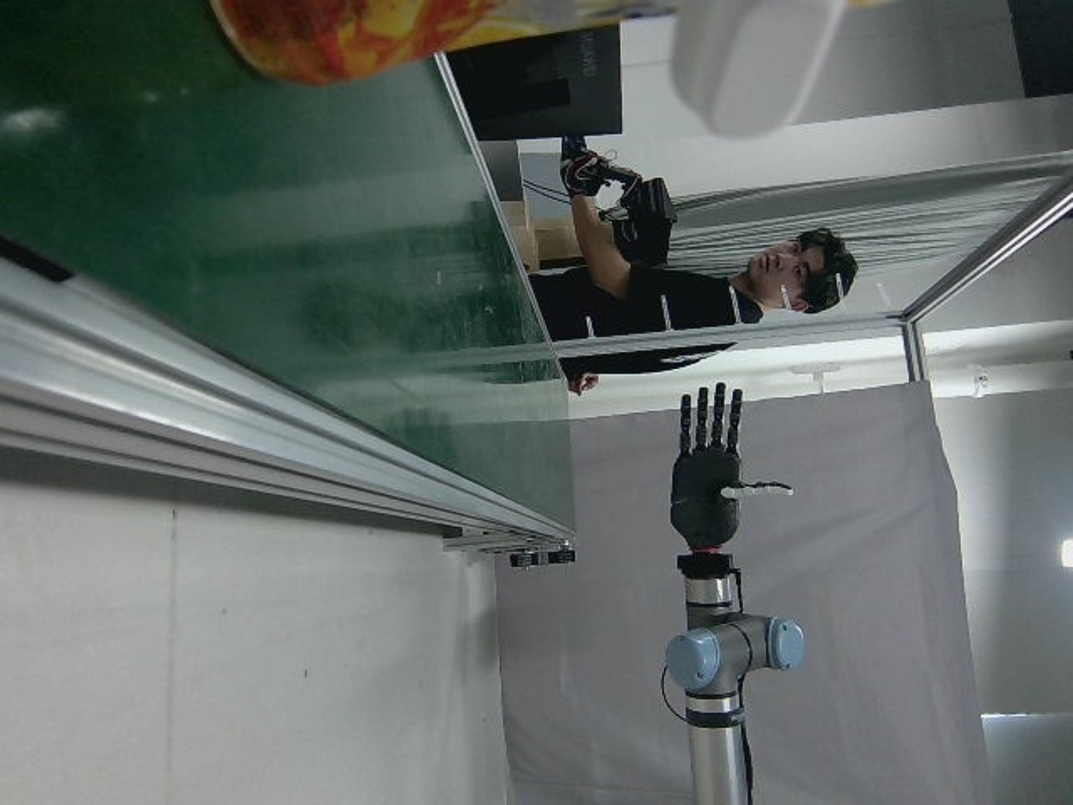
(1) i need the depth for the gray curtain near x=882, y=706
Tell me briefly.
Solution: Approximately 150.6 cm.
